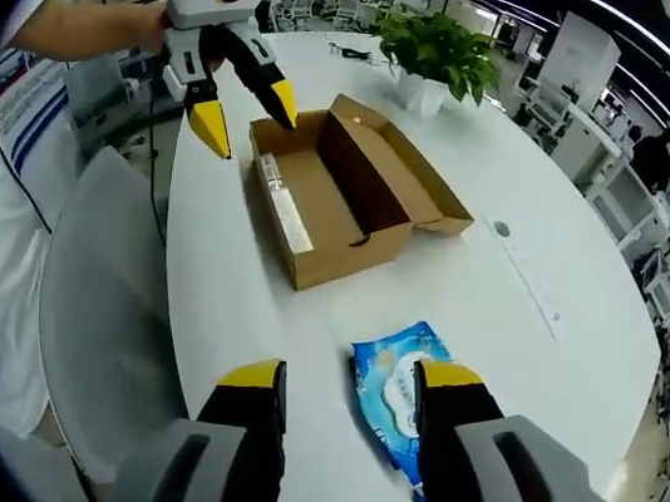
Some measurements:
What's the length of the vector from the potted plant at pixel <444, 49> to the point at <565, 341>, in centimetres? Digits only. 71.0
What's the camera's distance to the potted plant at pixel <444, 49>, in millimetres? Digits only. 473
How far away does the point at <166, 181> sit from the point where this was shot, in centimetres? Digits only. 141.7
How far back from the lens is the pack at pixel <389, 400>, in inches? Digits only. 9.8
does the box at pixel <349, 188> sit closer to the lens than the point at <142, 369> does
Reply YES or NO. NO
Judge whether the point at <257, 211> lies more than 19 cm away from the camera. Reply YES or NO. YES
